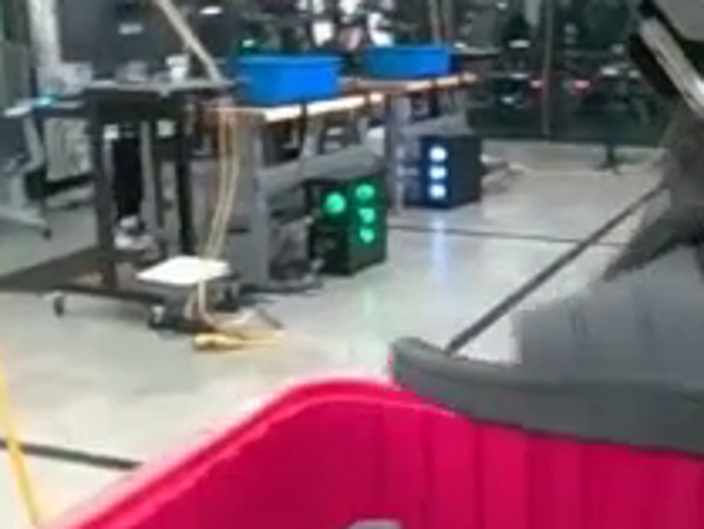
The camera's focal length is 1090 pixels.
the point at (402, 136) observed depth (m): 6.29
the point at (281, 257) camera depth (m): 4.93
viewer distance to the point at (581, 207) (m): 6.29
the point at (281, 261) depth beyond the point at (688, 341) (m): 4.57
the point at (190, 267) camera depth (m): 4.45
the point at (506, 517) depth (m): 0.61
real distance the point at (281, 257) to the point at (506, 517) (m): 4.35
